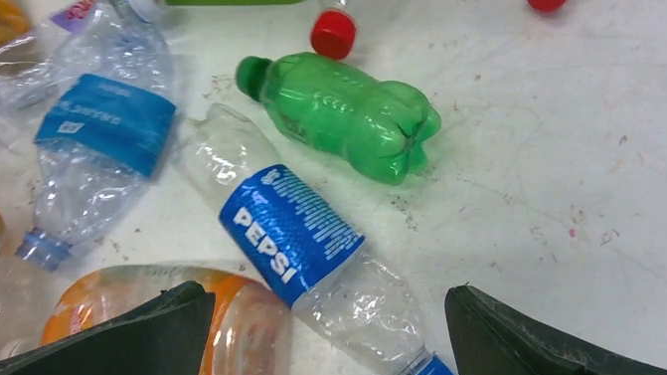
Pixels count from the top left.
If a robot told to pick up whichever of the green bottle at pixel 345,109 or the crushed orange bottle at pixel 236,368 is on the right grabbed the wrong one, which did it grab? the crushed orange bottle
Trading the positions of the crushed orange bottle at pixel 236,368 and the green bottle at pixel 345,109, which of them, the green bottle at pixel 345,109 or the crushed orange bottle at pixel 236,368, moves to the left? the green bottle
